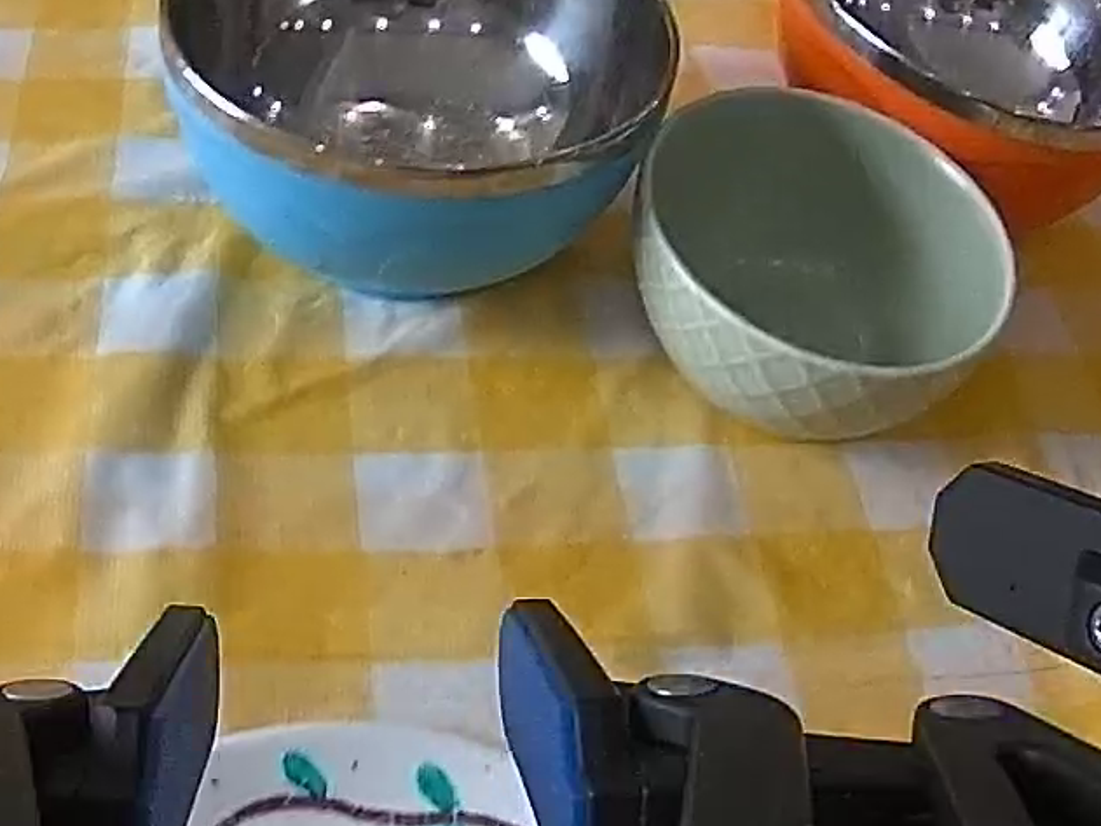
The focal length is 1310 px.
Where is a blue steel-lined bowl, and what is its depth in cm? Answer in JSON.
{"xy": [417, 86], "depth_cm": 33.6}
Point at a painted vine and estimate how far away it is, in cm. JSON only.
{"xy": [344, 819], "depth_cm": 22.8}
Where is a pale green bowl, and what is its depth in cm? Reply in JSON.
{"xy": [824, 261], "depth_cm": 33.2}
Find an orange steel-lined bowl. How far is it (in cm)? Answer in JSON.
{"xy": [972, 42], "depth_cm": 37.2}
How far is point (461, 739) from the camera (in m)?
0.234
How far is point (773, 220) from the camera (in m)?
0.330
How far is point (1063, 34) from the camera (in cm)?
36.4
